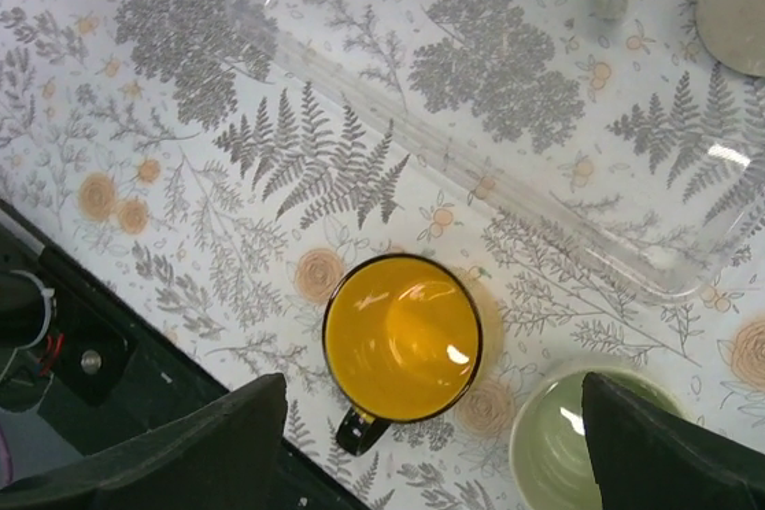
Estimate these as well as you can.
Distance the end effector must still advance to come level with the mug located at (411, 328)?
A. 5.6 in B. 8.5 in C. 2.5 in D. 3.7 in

A

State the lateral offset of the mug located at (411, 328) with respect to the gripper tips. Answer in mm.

left: 16 mm

